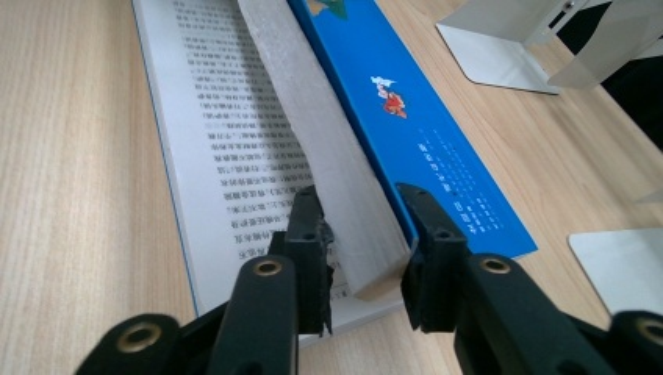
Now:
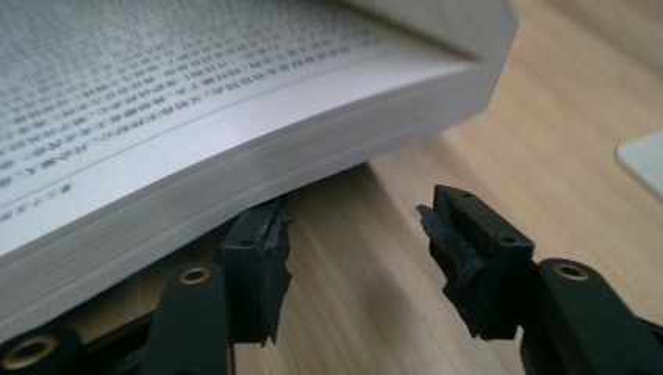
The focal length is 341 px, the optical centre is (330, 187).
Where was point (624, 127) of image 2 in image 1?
[578, 221]
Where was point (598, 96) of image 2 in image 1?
[567, 194]
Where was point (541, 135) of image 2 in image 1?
[524, 210]
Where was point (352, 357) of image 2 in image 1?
[380, 320]
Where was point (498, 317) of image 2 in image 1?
on the gripper
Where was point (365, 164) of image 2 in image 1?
hidden
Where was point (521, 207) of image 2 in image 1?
hidden
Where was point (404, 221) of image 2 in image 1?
hidden
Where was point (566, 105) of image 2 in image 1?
[545, 194]
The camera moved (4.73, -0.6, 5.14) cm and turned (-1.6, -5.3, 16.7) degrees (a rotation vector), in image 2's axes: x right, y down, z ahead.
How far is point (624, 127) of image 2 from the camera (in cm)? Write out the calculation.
Match in image 1: (578, 221)
Lens distortion: small
Corrected for the turn = (578, 221) rotated by (1.6, 5.3, -16.7) degrees = (628, 131)
Shift in x = 628 - 624 = 4 px, too small to triangulate
Depth by eye: about 18.4 cm
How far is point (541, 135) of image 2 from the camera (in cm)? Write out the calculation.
Match in image 1: (524, 210)
Lens distortion: small
Corrected for the turn = (524, 210) rotated by (1.6, 5.3, -16.7) degrees = (565, 137)
Shift in x = 565 - 541 = 24 px
Pixels from centre = 565 - 330 = 235 px
Depth = (focal length * move right - pixels from centre * move ahead) / shift = (341 * 4.73 - 235 * 5.14) / 24 = (1612.93 - 1207.9) / 24 = 405.03 / 24 = 16.9 cm
